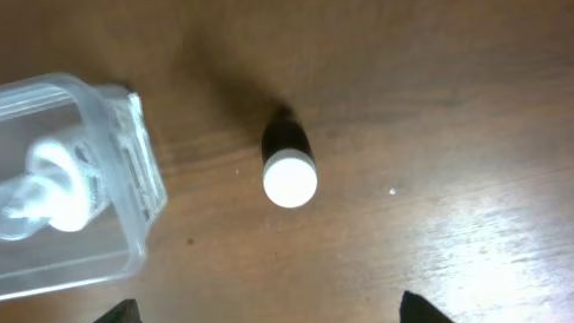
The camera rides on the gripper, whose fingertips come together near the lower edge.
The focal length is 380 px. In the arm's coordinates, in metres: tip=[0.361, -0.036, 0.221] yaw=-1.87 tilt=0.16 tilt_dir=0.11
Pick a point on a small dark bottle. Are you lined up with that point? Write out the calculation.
Small dark bottle: pixel (290, 177)
Where the gripper would land: (269, 184)
Gap right in the picture ≈ 0.011 m
Gap up in the picture ≈ 0.004 m
Picture right, in the arm's axes = (cos(yaw), sin(yaw)) = (cos(-1.87), sin(-1.87)) = (-0.295, -0.956)
Picture up, in the arm's axes = (-sin(yaw), cos(yaw)) = (0.956, -0.295)
Move = gap right × picture right + gap up × picture up = 0.011 × (-0.295, -0.956) + 0.004 × (0.956, -0.295) = (0.001, -0.012) m
Goal = tip + move = (0.361, -0.036) + (0.001, -0.012) = (0.362, -0.048) m
Length of the move = √(0.001² + (-0.012)²) = 0.012 m
Lined up (within 0.02 m)? 0.012 < 0.02, so yes
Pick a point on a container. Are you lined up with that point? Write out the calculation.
Container: pixel (24, 193)
Where the gripper would land: (269, 184)
Gap right in the picture ≈ -0.139 m
Gap up in the picture ≈ -0.008 m
Picture right, in the arm's axes = (cos(yaw), sin(yaw)) = (cos(-1.87), sin(-1.87)) = (-0.295, -0.956)
Picture up, in the arm's axes = (-sin(yaw), cos(yaw)) = (0.956, -0.295)
Move = gap right × picture right + gap up × picture up = -0.139 × (-0.295, -0.956) + (-0.008) × (0.956, -0.295) = (0.033, 0.135) m
Goal = tip + move = (0.361, -0.036) + (0.033, 0.135) = (0.394, 0.099) m
Length of the move = √(0.033² + 0.135²) = 0.139 m
Lined up (within 0.02 m)? 0.139 ≥ 0.02, so no
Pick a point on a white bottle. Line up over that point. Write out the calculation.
White bottle: pixel (54, 197)
Where the gripper would land: (269, 184)
Gap right in the picture ≈ -0.123 m
Gap up in the picture ≈ -0.012 m
Picture right, in the arm's axes = (cos(yaw), sin(yaw)) = (cos(-1.87), sin(-1.87)) = (-0.295, -0.956)
Picture up, in the arm's axes = (-sin(yaw), cos(yaw)) = (0.956, -0.295)
Move = gap right × picture right + gap up × picture up = -0.123 × (-0.295, -0.956) + (-0.012) × (0.956, -0.295) = (0.025, 0.121) m
Goal = tip + move = (0.361, -0.036) + (0.025, 0.121) = (0.386, 0.085) m
Length of the move = √(0.025² + 0.121²) = 0.124 m
Already lined up (within 0.02 m)? 0.124 ≥ 0.02, so no
